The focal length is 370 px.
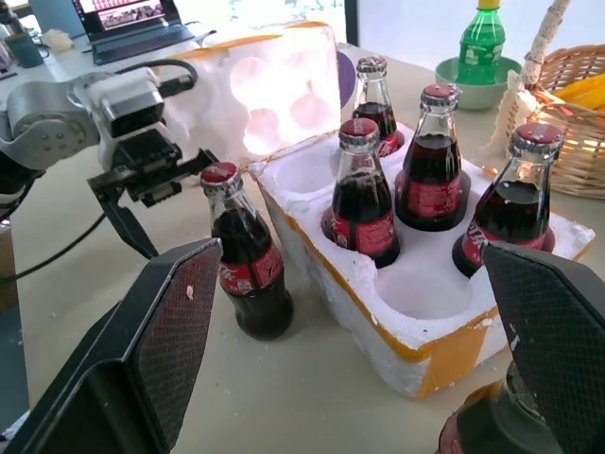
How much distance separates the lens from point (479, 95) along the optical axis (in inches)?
23.56

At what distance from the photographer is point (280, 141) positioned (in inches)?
21.83

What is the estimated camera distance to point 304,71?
0.513m

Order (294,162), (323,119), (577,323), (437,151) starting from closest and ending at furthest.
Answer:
(577,323) → (437,151) → (294,162) → (323,119)

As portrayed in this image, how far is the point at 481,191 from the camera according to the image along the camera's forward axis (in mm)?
323

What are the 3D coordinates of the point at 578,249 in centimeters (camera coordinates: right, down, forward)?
(19.9, 1.6, 26.2)

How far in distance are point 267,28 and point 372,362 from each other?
41.0 centimetres

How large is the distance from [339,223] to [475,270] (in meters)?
0.108

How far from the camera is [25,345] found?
0.391m

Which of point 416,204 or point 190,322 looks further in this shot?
point 416,204

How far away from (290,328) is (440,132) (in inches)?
8.59

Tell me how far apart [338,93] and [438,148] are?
11.89 inches

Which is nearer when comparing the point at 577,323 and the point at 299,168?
the point at 577,323

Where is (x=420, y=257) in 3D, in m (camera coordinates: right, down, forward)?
(0.104, 0.027, 0.317)

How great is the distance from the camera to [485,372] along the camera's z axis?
30.0cm

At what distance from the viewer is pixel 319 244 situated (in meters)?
0.305

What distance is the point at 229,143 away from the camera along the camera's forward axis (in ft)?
1.713

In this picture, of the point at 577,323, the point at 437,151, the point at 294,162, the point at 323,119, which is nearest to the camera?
the point at 577,323

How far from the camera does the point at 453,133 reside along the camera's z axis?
0.294 m

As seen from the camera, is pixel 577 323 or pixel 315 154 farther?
pixel 315 154

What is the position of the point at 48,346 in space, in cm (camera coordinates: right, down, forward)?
(-26.0, 12.6, 38.5)

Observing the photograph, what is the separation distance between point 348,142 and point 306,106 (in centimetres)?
30.6

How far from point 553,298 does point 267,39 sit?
0.477 metres
